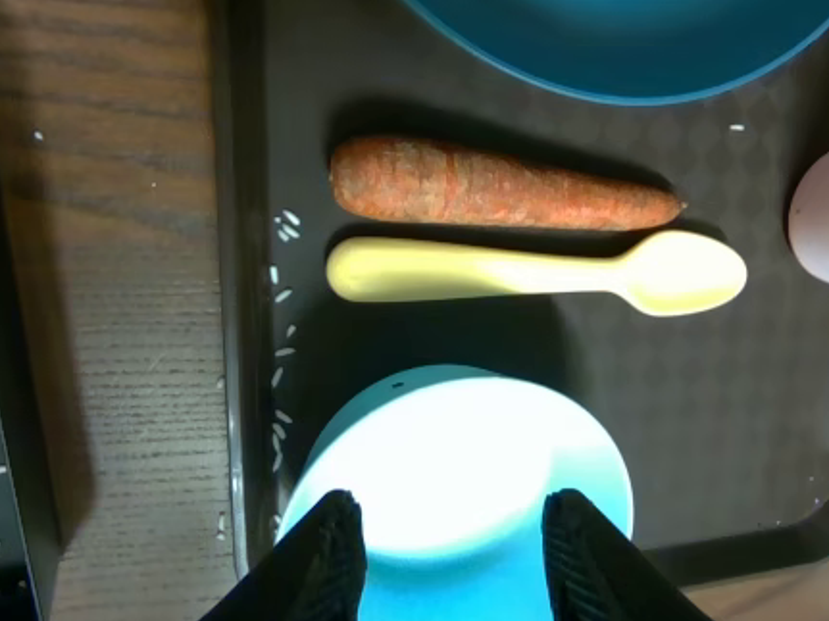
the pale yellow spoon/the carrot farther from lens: the pale yellow spoon
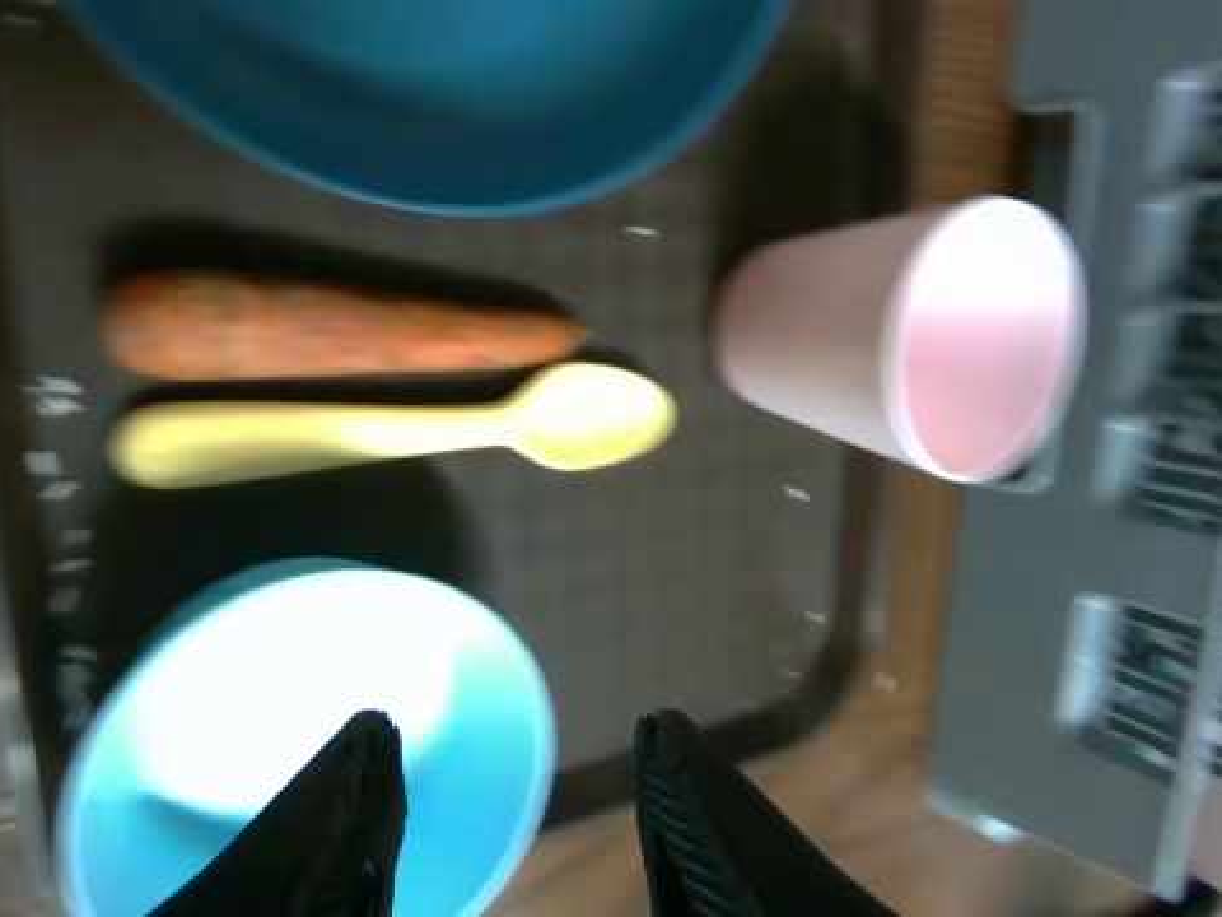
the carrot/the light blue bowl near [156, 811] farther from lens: the light blue bowl
